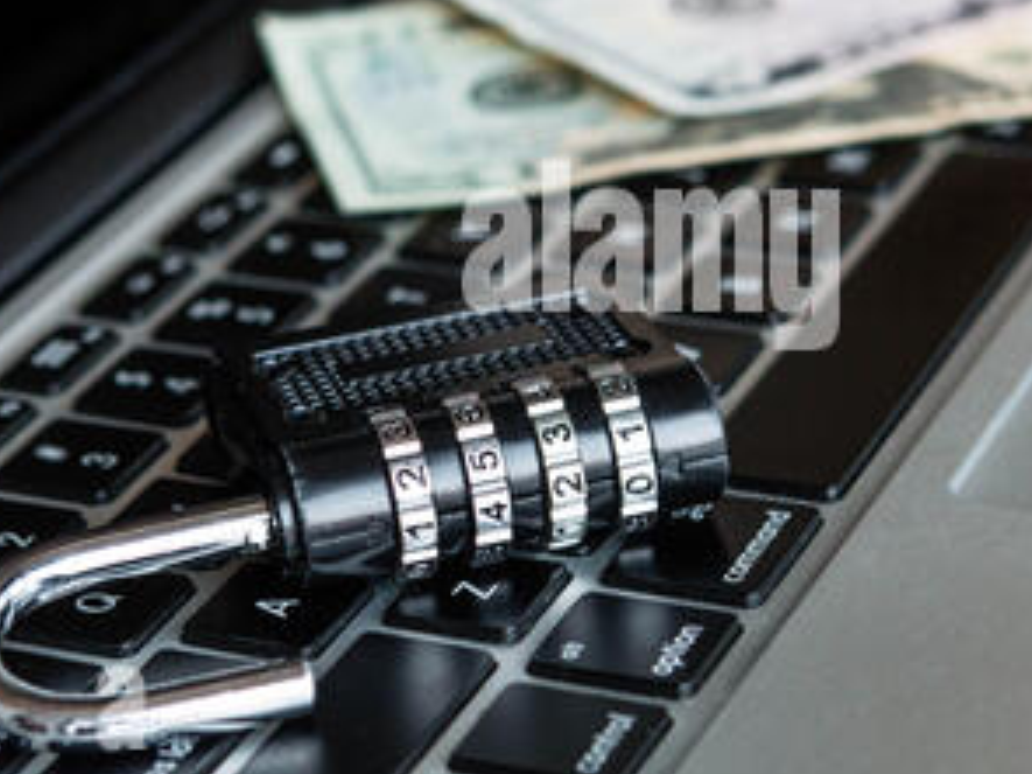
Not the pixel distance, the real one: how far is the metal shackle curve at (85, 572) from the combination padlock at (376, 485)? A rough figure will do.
about 3cm
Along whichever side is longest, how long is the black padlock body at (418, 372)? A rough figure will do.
about 5cm
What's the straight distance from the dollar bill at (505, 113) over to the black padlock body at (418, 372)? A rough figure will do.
about 11cm
